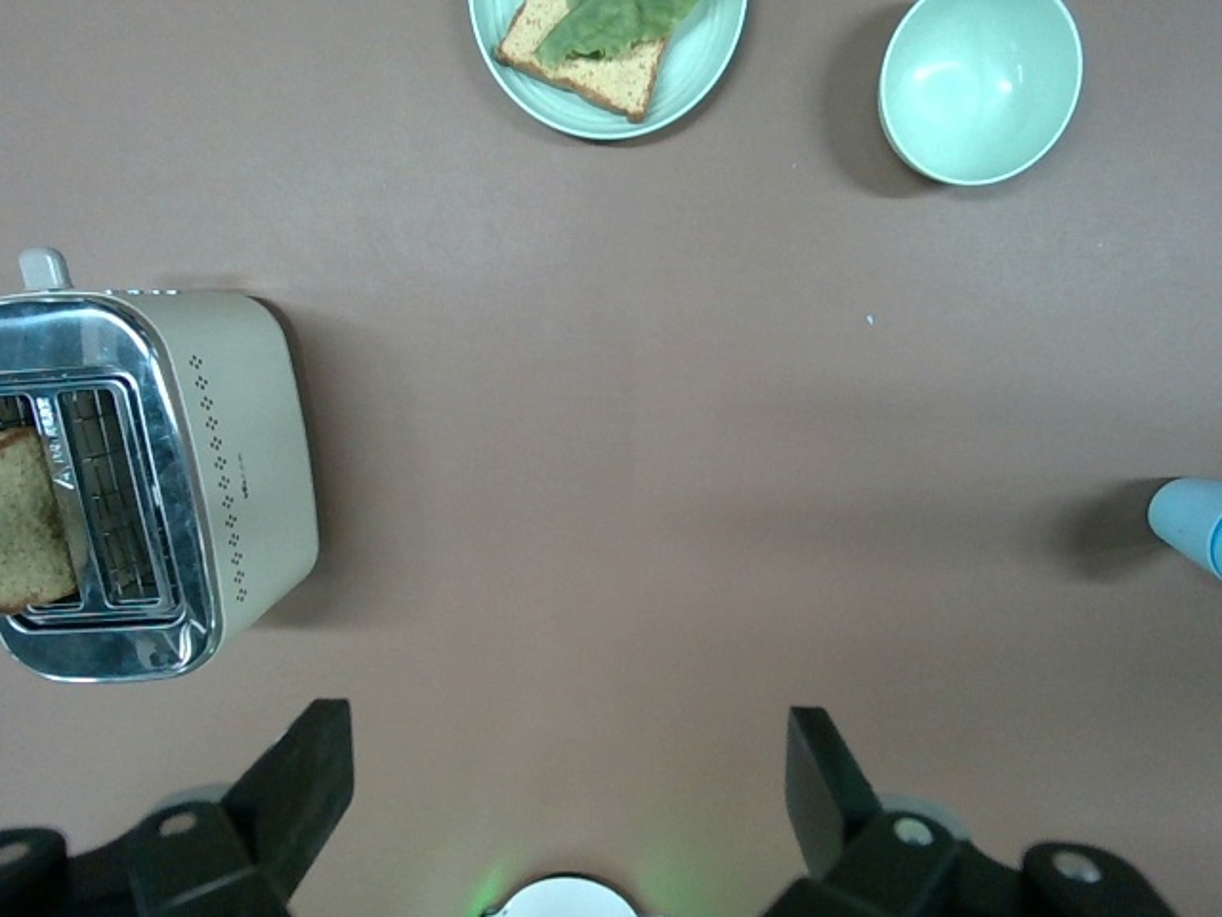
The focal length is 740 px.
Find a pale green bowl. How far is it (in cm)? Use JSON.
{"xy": [982, 75], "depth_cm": 53.7}
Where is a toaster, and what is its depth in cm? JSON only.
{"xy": [155, 392], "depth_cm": 44.1}
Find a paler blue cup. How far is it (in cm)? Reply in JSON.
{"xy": [1186, 507], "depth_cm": 57.2}
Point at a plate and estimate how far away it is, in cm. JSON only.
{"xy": [701, 42], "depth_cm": 54.2}
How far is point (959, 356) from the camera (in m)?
0.596
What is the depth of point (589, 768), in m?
0.690
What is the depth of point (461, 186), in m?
0.577
